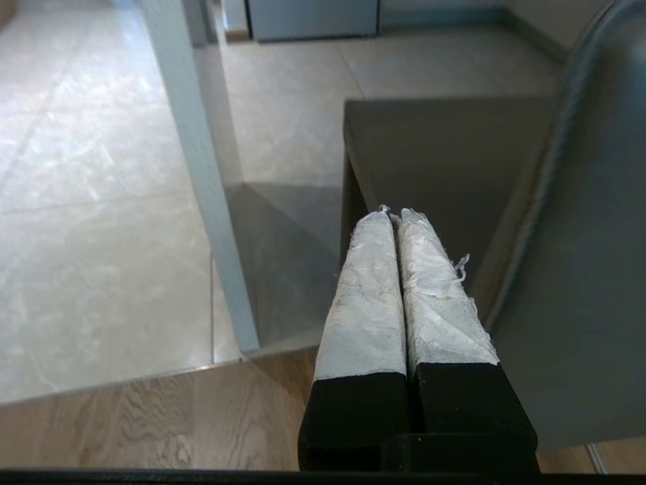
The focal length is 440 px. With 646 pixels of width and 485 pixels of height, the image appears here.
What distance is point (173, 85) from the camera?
537 millimetres

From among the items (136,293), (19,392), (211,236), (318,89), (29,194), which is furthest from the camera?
(318,89)

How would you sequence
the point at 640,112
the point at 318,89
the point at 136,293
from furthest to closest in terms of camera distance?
the point at 318,89
the point at 136,293
the point at 640,112

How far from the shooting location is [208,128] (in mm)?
583

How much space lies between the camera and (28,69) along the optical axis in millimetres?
2011

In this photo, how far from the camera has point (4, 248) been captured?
3.929ft

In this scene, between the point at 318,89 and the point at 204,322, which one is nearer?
the point at 204,322

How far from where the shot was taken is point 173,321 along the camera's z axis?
3.338 feet

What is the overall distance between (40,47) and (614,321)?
2663 mm

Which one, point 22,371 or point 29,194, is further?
point 29,194

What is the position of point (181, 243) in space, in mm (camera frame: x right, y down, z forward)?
(-377, 4, 1203)

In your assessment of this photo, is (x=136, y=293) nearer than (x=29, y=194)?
Yes

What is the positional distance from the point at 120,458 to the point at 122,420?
0.234 ft

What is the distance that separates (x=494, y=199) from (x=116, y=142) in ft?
4.892

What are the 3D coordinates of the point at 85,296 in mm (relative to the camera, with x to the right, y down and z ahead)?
(-562, 129, 1074)

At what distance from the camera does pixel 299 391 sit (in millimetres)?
890

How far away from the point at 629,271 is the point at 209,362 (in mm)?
890

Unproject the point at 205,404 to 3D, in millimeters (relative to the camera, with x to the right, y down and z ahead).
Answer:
(-229, 319, 873)

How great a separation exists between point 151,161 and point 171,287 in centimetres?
58.3

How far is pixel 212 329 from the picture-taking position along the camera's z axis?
39.38 inches

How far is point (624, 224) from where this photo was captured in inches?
5.65

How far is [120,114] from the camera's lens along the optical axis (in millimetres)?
1712

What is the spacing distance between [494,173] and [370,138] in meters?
0.140
